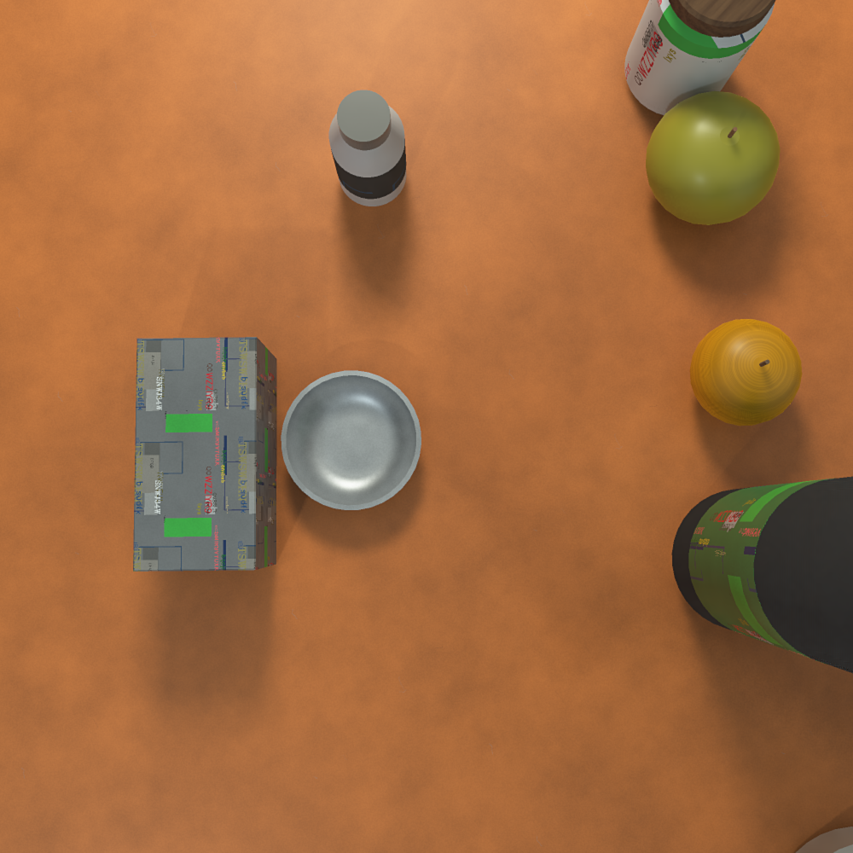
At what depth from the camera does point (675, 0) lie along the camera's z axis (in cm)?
53.3

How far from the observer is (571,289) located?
0.63 m

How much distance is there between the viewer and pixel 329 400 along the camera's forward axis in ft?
2.03

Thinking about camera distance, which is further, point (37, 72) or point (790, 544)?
point (37, 72)

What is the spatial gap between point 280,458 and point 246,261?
12.9 centimetres

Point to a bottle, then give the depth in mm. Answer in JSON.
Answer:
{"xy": [368, 148], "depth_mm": 560}

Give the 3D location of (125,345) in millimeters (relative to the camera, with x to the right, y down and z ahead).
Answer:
(-192, -52, 630)

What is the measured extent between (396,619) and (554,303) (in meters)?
0.22

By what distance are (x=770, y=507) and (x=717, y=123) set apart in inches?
9.25

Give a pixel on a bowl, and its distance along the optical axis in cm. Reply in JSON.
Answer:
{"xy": [351, 440], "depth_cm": 62.0}

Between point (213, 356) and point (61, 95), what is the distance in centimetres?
23.4

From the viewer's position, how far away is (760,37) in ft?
2.13

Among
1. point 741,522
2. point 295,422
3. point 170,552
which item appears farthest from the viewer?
point 295,422

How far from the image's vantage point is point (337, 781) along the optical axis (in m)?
0.60

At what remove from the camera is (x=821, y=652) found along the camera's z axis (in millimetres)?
415

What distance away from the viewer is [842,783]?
604 mm

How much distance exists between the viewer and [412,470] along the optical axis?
599mm

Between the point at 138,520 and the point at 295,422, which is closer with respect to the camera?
the point at 138,520

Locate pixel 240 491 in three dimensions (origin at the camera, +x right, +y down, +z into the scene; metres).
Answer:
(-0.103, 0.036, 0.545)
